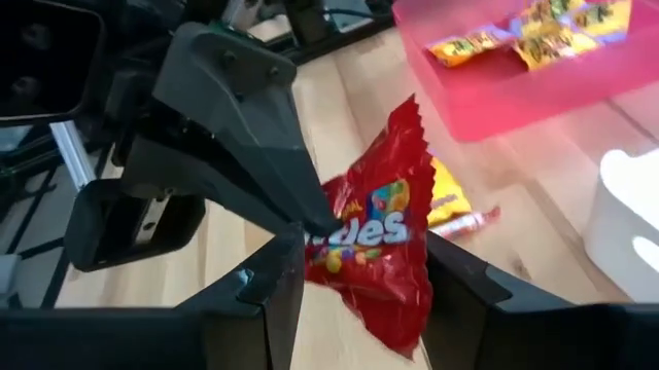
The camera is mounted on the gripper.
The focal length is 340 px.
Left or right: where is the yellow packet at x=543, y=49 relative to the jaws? Right
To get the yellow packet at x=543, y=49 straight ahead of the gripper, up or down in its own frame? Up
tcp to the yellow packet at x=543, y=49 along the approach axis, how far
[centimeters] 24.8 centimeters
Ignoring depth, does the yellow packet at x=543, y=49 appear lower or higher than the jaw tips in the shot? Higher
